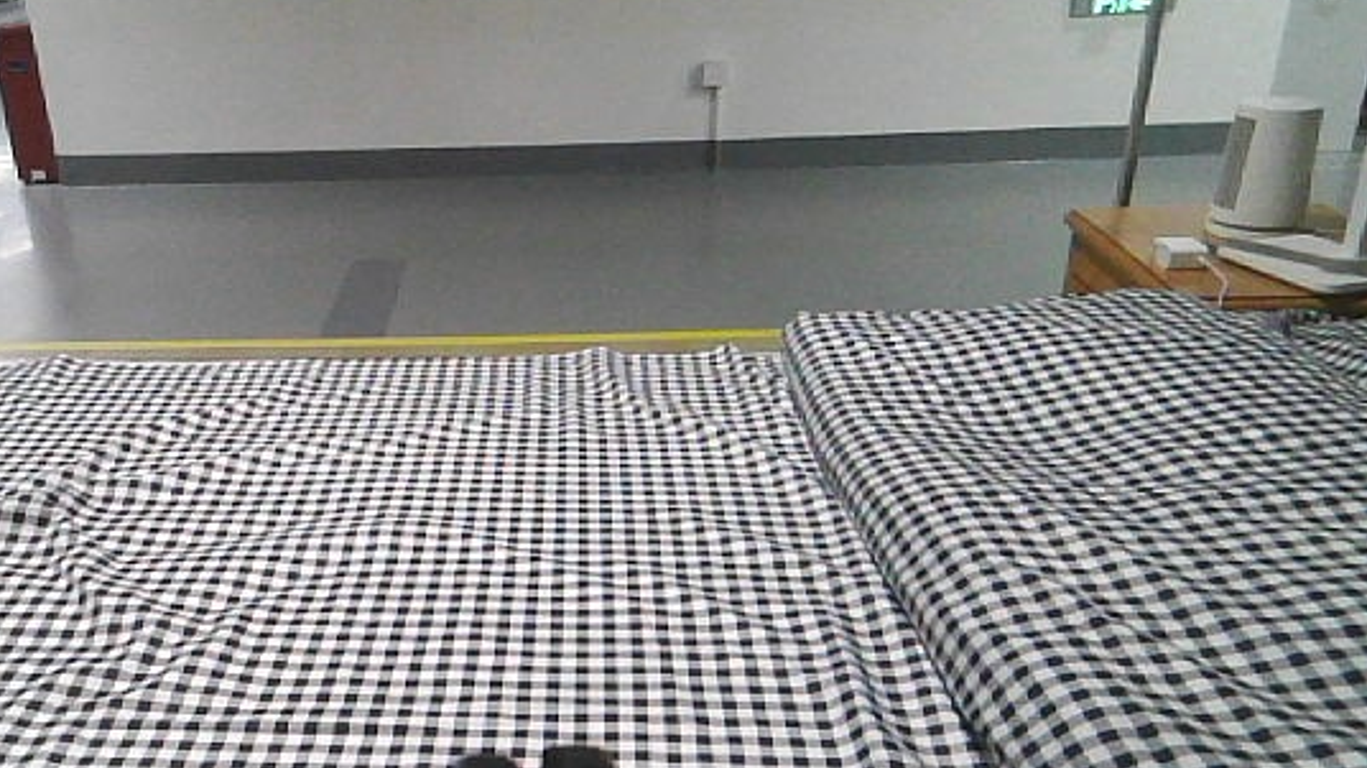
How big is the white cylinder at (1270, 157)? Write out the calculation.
True size ≈ 18.3 cm
Endpoints: (1254, 228), (1285, 97)
Size in the image = √((1285 - 1254)² + (228 - 97)²) = 135 px
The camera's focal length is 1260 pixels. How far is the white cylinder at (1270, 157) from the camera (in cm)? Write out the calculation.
Depth = focal length × true size / size in the image = 1260 × 18.3 / 135 = 170.8 cm
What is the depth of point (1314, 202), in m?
1.922
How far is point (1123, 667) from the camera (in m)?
0.784
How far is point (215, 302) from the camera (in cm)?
349.5
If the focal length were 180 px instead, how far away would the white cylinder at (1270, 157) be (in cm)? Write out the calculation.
Depth = focal length × true size / size in the image = 180 × 18.3 / 135 = 24.4 cm
